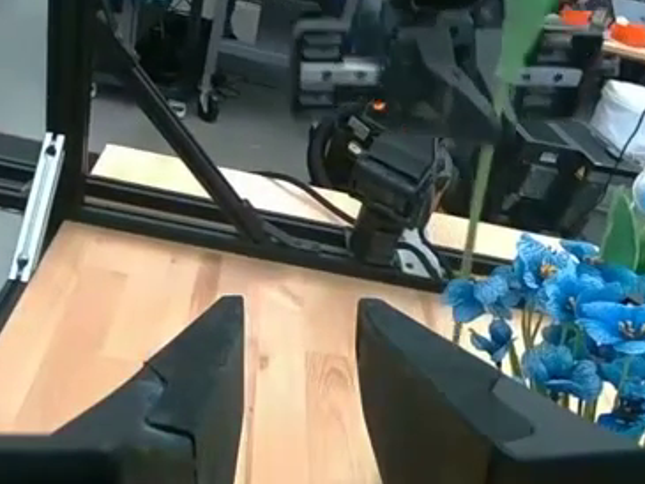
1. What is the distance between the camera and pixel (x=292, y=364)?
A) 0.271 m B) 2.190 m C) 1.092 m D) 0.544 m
D
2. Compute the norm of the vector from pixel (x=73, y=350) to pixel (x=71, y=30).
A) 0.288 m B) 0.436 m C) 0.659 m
A
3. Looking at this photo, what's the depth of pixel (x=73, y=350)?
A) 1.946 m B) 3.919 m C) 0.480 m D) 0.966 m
C
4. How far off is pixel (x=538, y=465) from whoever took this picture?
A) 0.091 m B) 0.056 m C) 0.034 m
B
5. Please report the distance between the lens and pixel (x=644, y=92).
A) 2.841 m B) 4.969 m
A
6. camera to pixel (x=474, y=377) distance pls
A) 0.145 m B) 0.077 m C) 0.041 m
B
